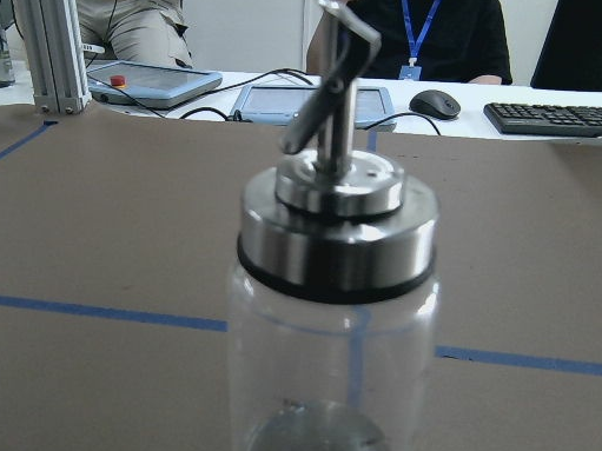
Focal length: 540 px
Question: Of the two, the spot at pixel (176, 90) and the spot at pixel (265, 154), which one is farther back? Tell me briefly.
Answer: I think the spot at pixel (176, 90).

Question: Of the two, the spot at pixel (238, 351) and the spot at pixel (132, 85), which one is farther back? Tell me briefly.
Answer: I think the spot at pixel (132, 85).

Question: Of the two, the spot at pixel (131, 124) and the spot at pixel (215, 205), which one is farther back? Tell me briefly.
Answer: I think the spot at pixel (131, 124).

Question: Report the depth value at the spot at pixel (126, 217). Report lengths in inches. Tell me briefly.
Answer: About 18.5in from the camera.

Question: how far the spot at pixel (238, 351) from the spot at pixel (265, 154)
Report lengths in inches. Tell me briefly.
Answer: Straight line: 19.0in.

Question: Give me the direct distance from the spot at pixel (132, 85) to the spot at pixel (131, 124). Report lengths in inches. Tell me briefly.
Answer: My estimate is 18.8in.

